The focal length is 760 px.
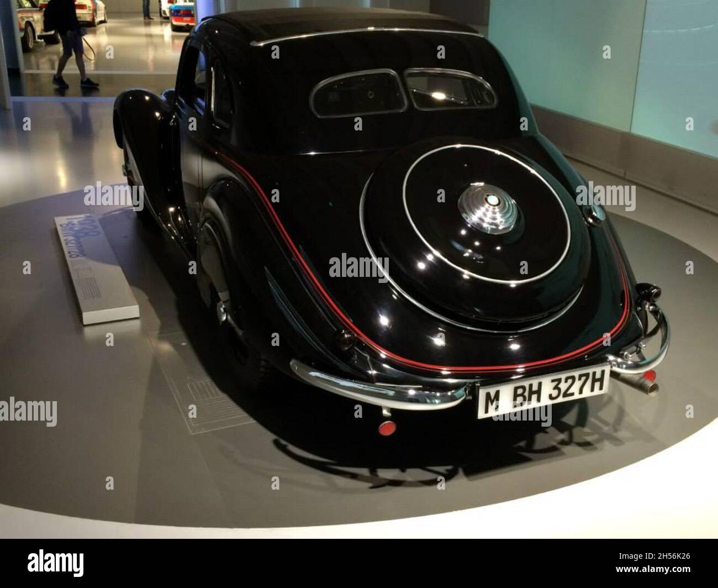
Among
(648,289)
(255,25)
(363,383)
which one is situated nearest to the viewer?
(363,383)

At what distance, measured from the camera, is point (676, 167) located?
6445 mm

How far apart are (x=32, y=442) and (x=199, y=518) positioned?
3.00 ft

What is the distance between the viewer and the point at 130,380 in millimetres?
3578

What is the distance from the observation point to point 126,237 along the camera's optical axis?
5336 millimetres

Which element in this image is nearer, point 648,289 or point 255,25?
point 648,289

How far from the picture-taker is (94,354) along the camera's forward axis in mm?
3811

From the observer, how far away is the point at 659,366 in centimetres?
376

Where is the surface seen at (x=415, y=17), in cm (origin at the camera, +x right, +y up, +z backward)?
(30, 147, -402)

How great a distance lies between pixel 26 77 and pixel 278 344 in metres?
10.5

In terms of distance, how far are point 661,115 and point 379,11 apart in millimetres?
3541

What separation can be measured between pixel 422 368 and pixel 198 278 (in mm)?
1454

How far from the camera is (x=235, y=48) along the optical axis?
368cm

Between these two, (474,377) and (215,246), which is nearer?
(474,377)

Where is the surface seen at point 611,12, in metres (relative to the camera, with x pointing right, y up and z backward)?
(2.35, 2.62, -7.04)

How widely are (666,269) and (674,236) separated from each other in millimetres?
720

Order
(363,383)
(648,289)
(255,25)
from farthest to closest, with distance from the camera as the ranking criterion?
(255,25), (648,289), (363,383)

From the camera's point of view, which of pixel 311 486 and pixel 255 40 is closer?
pixel 311 486

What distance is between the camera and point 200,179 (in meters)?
3.87

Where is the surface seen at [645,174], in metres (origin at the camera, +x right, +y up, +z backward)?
(2.58, 1.07, -6.79)

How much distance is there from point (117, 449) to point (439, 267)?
1490 millimetres

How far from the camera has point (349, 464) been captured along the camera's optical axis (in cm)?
301

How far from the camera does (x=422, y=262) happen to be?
2.83m
